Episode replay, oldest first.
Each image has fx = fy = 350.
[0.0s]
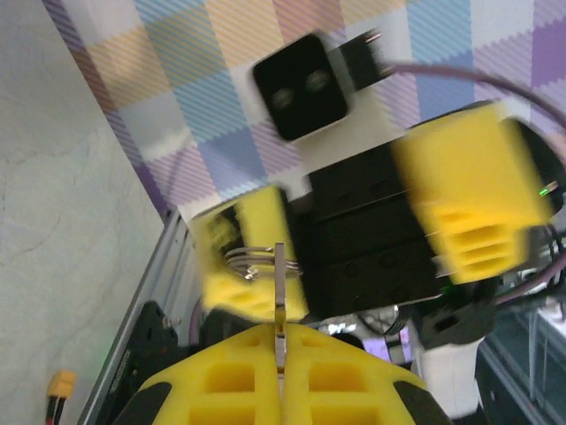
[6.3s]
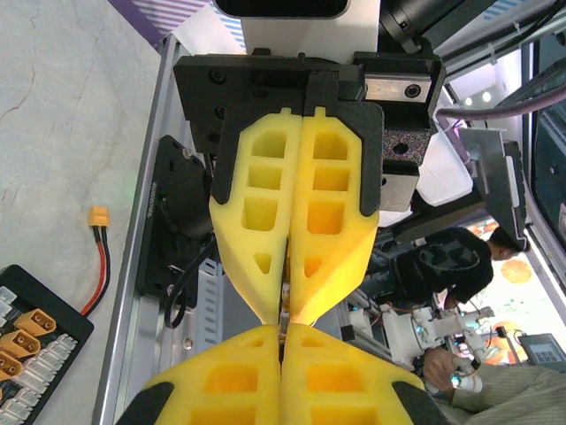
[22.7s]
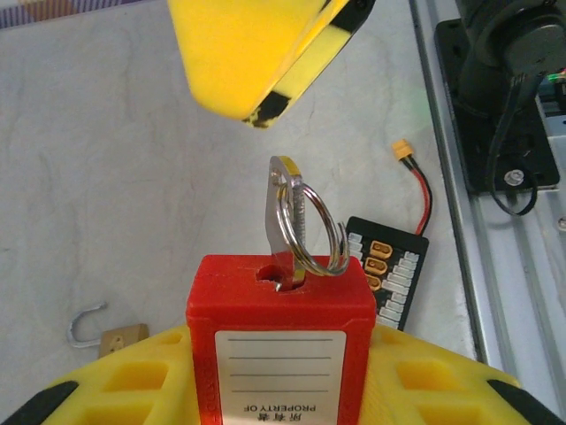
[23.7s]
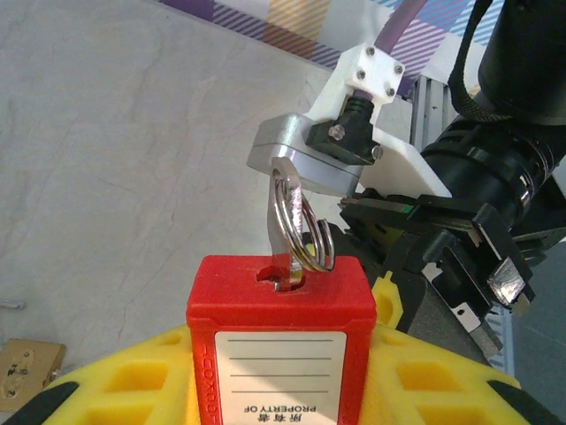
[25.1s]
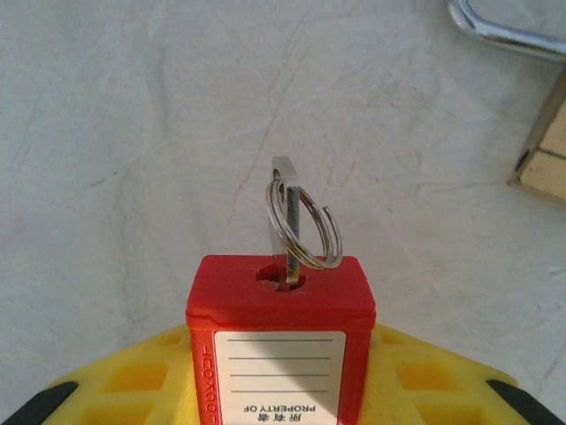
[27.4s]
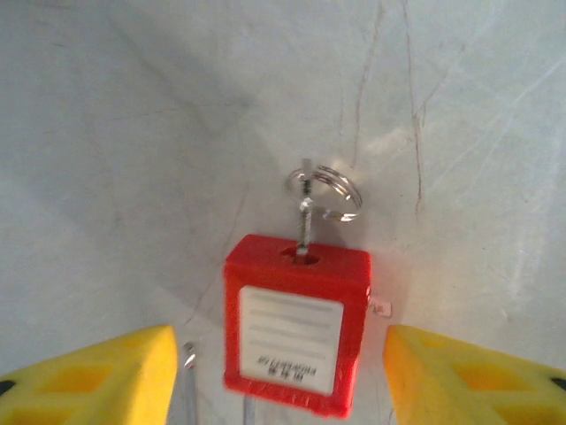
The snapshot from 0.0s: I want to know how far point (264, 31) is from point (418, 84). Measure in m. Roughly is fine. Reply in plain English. A straight line from point (264, 31) to point (418, 84) would be 0.24 meters long.
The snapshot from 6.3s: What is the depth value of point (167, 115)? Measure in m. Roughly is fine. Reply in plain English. The camera sees point (167, 115) at a depth of 0.44 meters.
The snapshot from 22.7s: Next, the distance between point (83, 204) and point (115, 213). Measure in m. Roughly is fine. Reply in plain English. Going straight from point (83, 204) to point (115, 213) covers 0.05 meters.
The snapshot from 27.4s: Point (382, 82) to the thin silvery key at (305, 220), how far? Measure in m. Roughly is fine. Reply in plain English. A string stretched from point (382, 82) to the thin silvery key at (305, 220) would measure 0.04 meters.
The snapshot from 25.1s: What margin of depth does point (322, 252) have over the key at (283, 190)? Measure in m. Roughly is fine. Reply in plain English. The distance from the camera to point (322, 252) exceeds that to the key at (283, 190) by 0.06 meters.
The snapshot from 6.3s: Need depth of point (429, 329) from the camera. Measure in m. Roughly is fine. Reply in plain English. The distance between the lens and point (429, 329) is 0.97 meters.
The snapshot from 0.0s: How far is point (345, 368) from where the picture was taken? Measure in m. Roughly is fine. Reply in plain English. Point (345, 368) appears at a camera distance of 0.07 meters.
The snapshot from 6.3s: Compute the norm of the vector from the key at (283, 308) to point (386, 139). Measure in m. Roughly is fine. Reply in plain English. The 3D distance between the key at (283, 308) and point (386, 139) comes to 0.09 meters.
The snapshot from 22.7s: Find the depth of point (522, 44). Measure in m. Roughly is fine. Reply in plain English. Seen from the camera, point (522, 44) lies at a depth of 0.21 meters.
